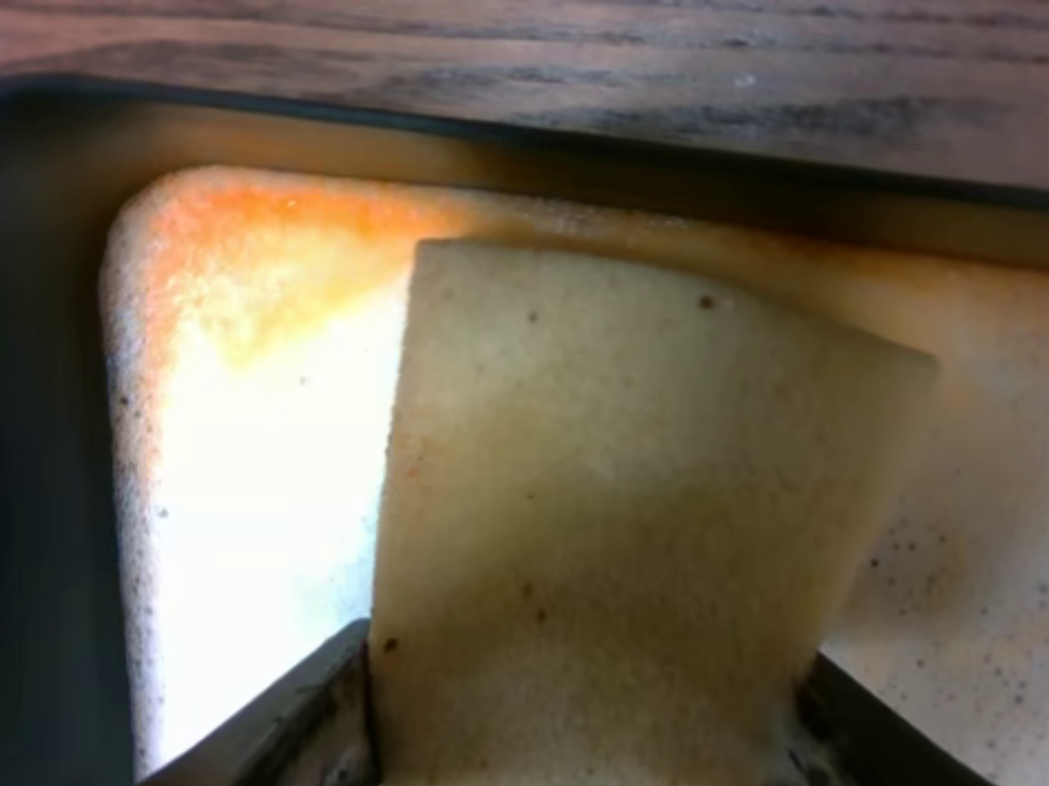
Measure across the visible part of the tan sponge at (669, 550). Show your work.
Physical span ≈ 5.2 cm
Edges: (382, 511), (851, 575)
Apparent span = √((851 − 382)² + (575 − 511)²) = 473 px
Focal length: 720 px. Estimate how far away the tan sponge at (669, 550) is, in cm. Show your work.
Depth = focal length × physical span / apparent span = 720 × 5.2 / 473 = 7.9 cm
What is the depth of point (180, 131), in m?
0.080
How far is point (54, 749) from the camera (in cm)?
10.4
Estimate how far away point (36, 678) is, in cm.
9.9
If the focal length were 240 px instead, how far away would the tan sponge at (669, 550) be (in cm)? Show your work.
Depth = focal length × physical span / apparent span = 240 × 5.2 / 473 = 2.6 cm
